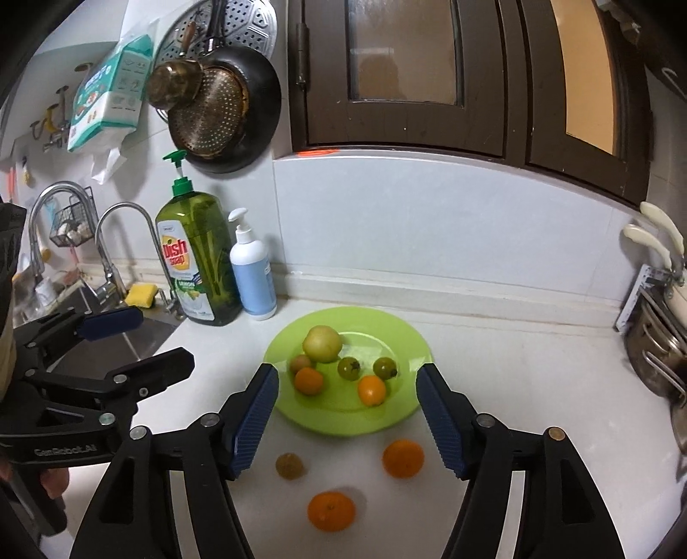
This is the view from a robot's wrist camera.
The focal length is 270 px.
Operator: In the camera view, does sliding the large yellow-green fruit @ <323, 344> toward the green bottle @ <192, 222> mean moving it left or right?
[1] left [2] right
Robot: 1
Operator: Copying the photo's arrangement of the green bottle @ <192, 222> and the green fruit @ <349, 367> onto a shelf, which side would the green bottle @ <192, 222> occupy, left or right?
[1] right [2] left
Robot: 2
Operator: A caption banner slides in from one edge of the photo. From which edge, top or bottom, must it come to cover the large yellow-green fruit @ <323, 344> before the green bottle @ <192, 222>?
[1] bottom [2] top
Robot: 1
